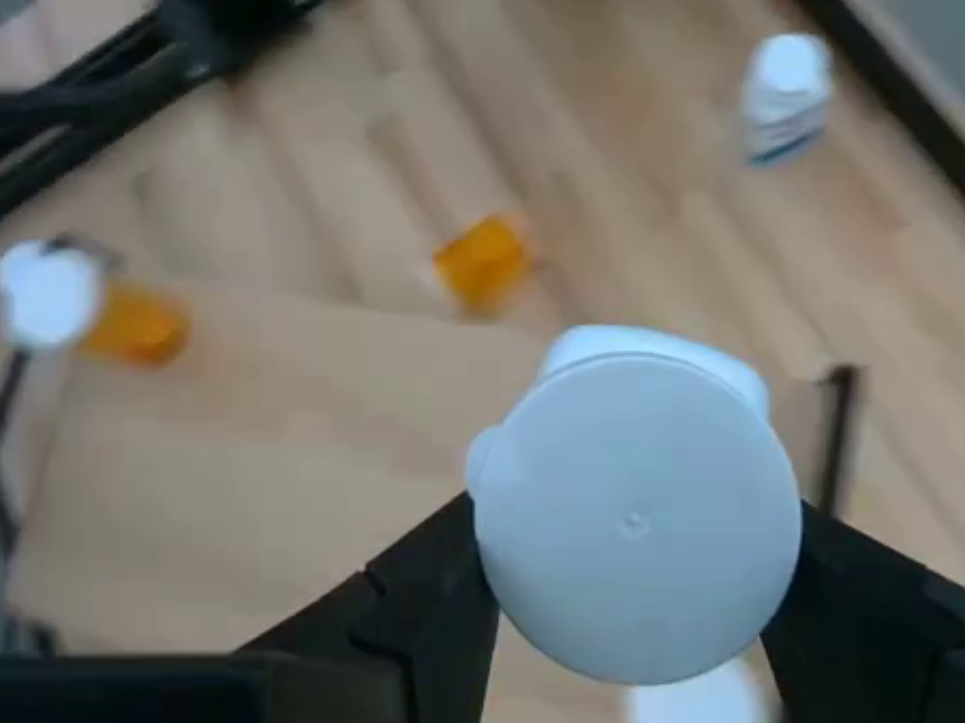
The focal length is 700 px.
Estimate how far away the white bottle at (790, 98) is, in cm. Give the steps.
True span ≈ 5.0 cm
Opposite edges: (743, 98), (826, 98)
Apparent span = 826 − 743 = 83 px
Distance from the camera = focal length × true span / apparent span = 700 × 5.0 / 83 = 42.2 cm
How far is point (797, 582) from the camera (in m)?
0.085
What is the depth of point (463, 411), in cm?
34.0
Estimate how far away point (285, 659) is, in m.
0.040
